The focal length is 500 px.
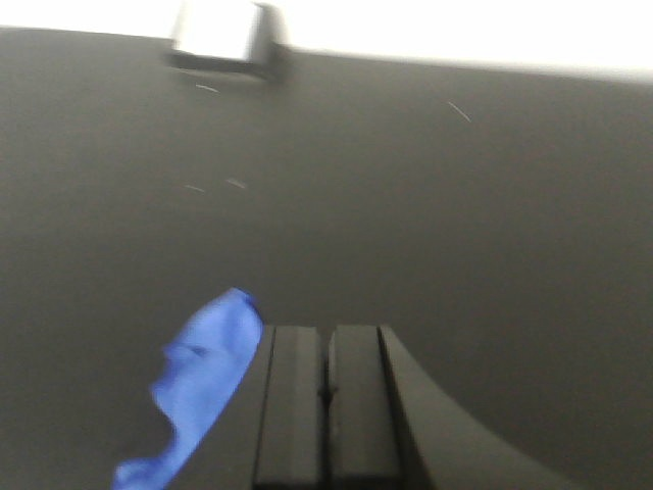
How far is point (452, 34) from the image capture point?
0.689m

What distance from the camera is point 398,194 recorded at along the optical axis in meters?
0.531

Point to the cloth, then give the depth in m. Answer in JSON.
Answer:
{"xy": [200, 393], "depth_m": 0.385}

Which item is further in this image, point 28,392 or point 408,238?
point 408,238

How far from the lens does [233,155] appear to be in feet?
1.962

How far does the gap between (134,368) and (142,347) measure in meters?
0.019

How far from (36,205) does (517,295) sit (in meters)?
0.508

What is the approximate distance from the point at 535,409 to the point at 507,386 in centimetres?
2.4

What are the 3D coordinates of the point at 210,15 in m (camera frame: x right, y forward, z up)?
(-0.166, 0.736, 0.307)

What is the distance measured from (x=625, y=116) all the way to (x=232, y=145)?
0.466 metres

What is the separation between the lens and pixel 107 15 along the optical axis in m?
0.834

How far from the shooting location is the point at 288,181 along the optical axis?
558 mm

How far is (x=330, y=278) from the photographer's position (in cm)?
46.0

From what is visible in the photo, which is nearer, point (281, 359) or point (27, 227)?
point (281, 359)

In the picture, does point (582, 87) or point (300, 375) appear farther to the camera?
point (582, 87)

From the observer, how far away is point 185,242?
1.666 ft

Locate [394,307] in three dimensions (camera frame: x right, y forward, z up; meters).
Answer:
(0.059, 0.433, -0.068)

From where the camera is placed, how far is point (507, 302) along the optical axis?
0.427 metres
